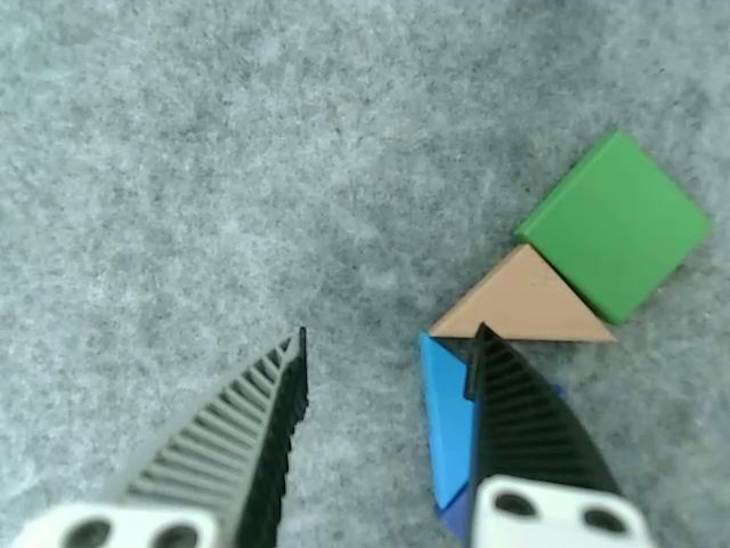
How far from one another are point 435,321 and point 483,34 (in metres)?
0.075

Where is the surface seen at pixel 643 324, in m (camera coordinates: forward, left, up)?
(0.139, -0.076, -0.013)

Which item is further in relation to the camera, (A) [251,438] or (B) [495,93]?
(B) [495,93]

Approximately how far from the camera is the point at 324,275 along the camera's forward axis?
0.453ft

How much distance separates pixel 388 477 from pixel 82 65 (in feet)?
0.447

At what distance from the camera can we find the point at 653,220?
5.01 inches

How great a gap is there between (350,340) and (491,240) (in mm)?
46

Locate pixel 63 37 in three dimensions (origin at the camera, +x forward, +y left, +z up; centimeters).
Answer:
(13.3, 7.8, 6.2)

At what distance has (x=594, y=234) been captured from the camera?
0.128 m

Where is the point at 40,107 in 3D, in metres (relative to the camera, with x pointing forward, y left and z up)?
(0.134, 0.084, 0.044)

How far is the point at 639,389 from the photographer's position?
0.464 feet

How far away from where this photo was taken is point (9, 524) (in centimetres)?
14.4

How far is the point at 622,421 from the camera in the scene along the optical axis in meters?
0.143

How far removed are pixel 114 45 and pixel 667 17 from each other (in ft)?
0.467

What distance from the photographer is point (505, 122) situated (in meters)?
0.135

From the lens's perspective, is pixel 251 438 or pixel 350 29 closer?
pixel 251 438

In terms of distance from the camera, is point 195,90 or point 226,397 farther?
point 195,90

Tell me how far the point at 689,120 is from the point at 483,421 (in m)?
0.099

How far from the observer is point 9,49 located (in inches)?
5.24

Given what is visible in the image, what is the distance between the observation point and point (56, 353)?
0.460 feet

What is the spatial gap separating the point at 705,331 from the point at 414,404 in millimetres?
80
